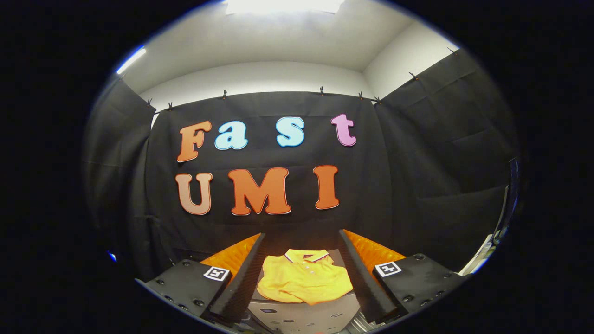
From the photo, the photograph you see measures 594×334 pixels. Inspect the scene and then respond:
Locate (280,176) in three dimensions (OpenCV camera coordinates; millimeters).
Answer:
(-138, 29, 1006)

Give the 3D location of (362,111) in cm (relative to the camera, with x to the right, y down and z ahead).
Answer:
(60.5, -70.6, 130.8)

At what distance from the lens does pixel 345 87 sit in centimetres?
216.6

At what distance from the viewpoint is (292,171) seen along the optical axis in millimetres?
1030

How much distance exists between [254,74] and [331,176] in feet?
7.685

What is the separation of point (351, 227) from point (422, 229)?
0.590m

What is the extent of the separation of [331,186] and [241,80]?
2.309 metres

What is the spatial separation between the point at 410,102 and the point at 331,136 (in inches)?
33.77

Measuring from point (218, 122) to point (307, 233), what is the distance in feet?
3.905

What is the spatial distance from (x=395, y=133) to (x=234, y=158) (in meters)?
1.392

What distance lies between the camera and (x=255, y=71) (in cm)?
195.7

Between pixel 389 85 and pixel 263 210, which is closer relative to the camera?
pixel 263 210

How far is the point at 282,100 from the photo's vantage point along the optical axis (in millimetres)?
1205

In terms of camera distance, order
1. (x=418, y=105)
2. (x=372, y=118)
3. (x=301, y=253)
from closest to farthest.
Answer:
1. (x=301, y=253)
2. (x=418, y=105)
3. (x=372, y=118)

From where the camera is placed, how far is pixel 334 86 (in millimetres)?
2127

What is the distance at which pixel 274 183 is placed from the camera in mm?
989

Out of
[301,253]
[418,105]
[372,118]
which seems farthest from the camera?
[372,118]

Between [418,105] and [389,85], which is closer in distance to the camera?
[418,105]

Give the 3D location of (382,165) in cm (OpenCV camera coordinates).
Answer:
(70.1, -7.7, 118.7)

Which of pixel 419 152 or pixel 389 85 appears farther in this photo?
pixel 389 85

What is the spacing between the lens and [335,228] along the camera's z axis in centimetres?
97.6

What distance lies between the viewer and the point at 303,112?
1.193 meters

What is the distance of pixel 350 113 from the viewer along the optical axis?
49.93 inches
